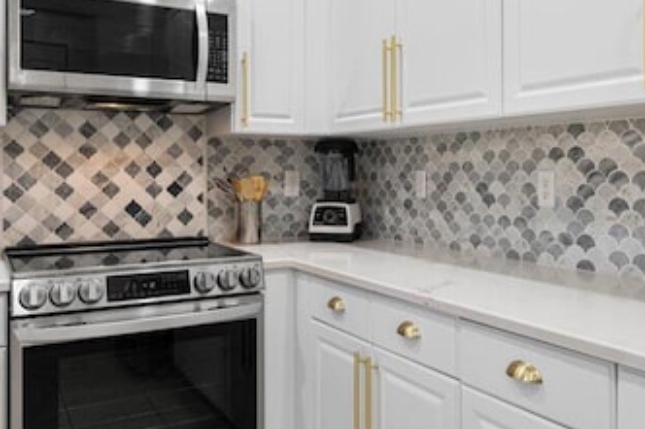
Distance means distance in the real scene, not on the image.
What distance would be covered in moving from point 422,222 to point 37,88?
1520mm

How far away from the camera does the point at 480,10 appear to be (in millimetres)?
1857

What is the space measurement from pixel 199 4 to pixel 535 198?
1405 mm

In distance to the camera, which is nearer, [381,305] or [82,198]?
[381,305]

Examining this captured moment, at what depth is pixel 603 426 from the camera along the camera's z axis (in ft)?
3.95

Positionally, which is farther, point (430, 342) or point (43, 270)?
point (43, 270)

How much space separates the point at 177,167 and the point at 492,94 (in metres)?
1.48

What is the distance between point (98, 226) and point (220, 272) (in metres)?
0.72

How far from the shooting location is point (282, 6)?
2.61 meters

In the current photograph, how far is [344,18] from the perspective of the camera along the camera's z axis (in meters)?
2.58

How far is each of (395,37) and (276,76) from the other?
1.88ft

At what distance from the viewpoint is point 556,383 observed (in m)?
1.29

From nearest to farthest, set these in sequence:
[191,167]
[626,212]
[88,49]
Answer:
[626,212]
[88,49]
[191,167]

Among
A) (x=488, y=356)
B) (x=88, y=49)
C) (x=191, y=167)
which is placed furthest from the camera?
(x=191, y=167)

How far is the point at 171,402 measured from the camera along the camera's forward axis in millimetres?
2170

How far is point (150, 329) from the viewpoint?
2097 mm

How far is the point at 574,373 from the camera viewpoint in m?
1.25

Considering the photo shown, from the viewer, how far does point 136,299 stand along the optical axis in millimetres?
2083

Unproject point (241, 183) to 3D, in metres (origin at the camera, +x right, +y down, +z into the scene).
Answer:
(-0.34, -0.14, 2.80)

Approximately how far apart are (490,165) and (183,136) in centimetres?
131

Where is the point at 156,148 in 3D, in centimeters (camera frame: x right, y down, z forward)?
(-70, -28, 275)

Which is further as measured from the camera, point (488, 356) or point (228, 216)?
point (228, 216)

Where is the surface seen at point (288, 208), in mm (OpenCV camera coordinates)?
(-155, -31, 3017)
